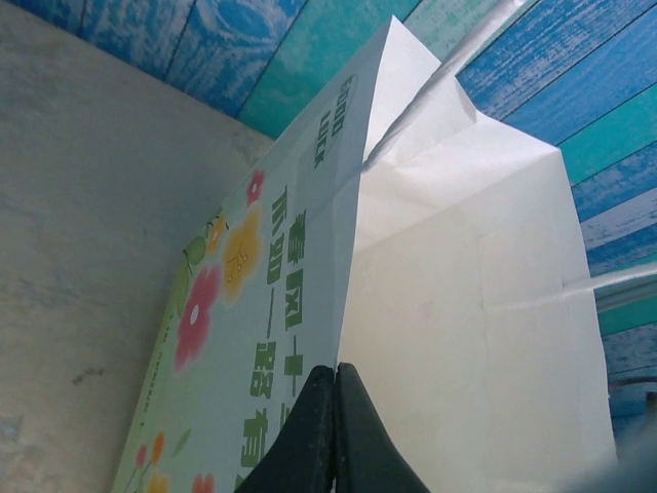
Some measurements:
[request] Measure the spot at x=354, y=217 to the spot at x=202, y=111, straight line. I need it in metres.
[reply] The spot at x=354, y=217 and the spot at x=202, y=111 are 0.441m apart.
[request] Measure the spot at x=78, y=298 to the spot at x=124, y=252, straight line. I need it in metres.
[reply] The spot at x=78, y=298 and the spot at x=124, y=252 are 0.056m apart.
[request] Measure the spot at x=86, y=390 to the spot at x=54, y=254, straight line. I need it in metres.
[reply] The spot at x=86, y=390 and the spot at x=54, y=254 are 0.115m apart.
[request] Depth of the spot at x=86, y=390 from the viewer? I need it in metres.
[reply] Looking through the camera, the spot at x=86, y=390 is about 0.304m away.
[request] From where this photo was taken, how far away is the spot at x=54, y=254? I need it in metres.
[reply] Measured from the camera, the spot at x=54, y=254 is 0.330m away.
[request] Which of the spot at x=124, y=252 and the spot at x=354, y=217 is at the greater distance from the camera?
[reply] Between the spot at x=124, y=252 and the spot at x=354, y=217, the more distant from the lens is the spot at x=124, y=252.
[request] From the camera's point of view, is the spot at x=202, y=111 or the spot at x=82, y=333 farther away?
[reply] Of the spot at x=82, y=333 and the spot at x=202, y=111, the one farther from the camera is the spot at x=202, y=111.
